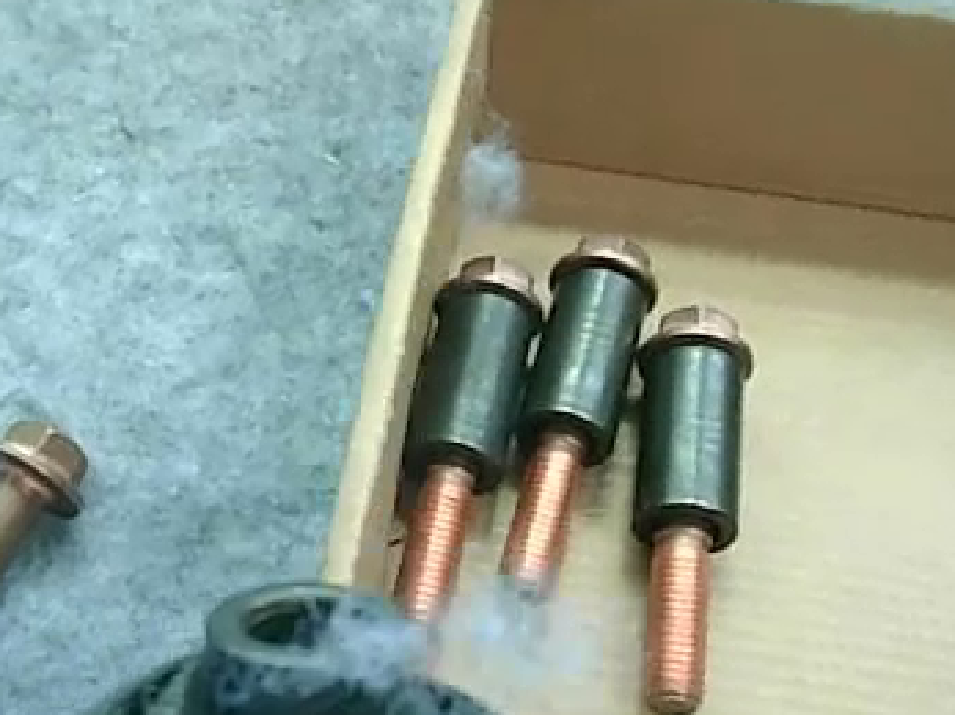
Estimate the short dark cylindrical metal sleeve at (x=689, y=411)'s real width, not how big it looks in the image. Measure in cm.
1.7 centimetres
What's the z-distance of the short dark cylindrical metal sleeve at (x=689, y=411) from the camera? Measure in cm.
21.5 centimetres
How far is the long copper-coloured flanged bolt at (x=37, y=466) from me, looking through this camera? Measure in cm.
20.7 centimetres
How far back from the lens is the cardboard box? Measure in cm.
26.2 centimetres
